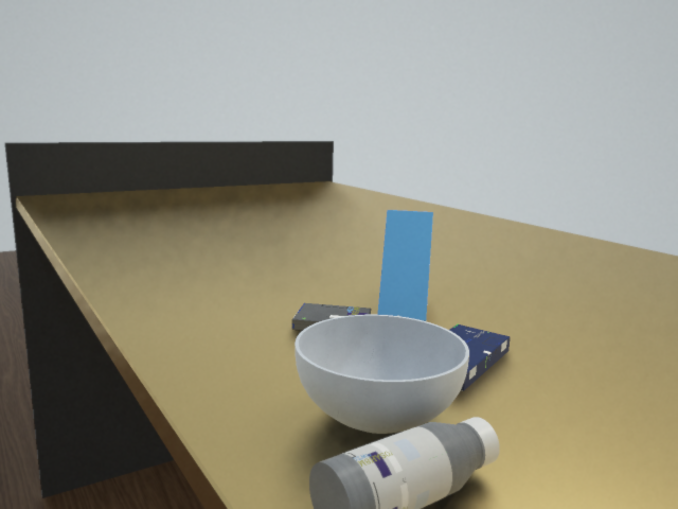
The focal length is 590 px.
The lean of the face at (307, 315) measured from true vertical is 88 degrees.
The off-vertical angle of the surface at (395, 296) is 32 degrees.
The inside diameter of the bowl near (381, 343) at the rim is 0.124 m.
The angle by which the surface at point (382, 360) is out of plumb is 37 degrees.
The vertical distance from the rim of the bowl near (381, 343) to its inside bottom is 0.057 m.
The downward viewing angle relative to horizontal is 14 degrees.
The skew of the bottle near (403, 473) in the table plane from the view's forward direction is 55 degrees.
